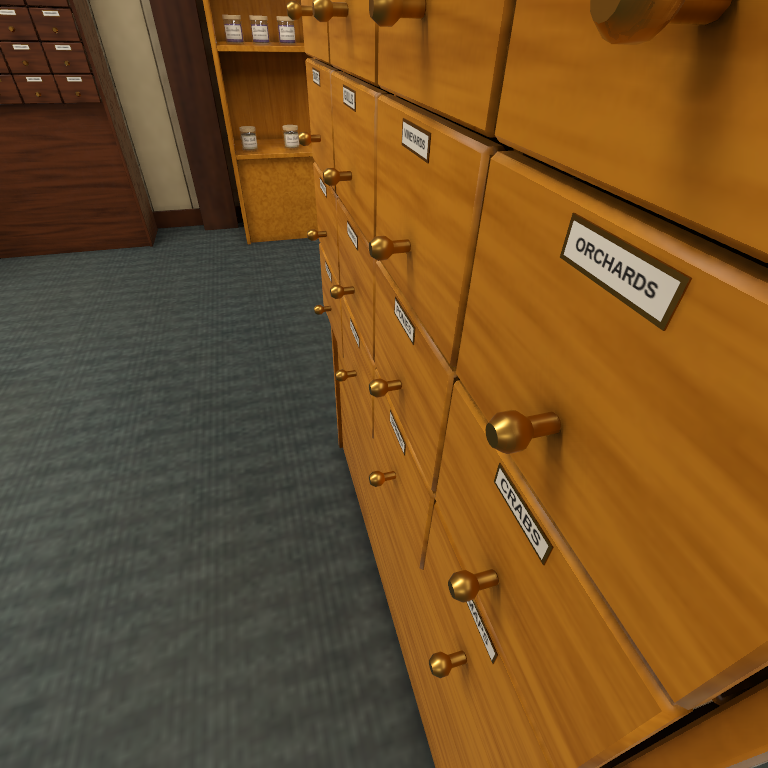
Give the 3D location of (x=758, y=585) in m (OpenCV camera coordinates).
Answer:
(0.100, 0.054, 0.116)

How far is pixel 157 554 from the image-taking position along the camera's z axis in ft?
3.152

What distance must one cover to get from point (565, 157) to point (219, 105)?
2.535 meters

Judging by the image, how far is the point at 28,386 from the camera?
1.378 m

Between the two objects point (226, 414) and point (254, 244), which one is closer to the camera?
point (226, 414)

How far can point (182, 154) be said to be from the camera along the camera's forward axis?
223.9 centimetres

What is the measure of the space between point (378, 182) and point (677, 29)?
0.302 meters

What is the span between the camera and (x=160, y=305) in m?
1.778

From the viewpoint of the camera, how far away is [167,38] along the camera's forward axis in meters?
1.879

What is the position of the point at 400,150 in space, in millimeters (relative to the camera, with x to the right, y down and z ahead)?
(12, -173, 323)

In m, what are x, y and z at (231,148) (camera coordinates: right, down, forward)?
(-0.692, -1.069, 1.983)

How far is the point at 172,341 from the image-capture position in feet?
5.200

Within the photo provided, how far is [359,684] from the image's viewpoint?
30.78 inches

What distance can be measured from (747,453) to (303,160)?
7.656 feet

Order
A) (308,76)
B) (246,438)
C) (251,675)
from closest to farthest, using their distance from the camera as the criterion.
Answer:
(308,76), (251,675), (246,438)

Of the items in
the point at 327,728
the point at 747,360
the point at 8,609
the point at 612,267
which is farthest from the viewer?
the point at 8,609

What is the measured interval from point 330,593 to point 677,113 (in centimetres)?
95.5

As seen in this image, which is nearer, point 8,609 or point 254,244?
point 8,609

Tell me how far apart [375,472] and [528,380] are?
1.081 ft

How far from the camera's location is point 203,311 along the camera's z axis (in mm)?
1750

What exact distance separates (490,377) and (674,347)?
0.388ft

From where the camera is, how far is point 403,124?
30.6 centimetres

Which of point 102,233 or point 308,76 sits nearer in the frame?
point 308,76
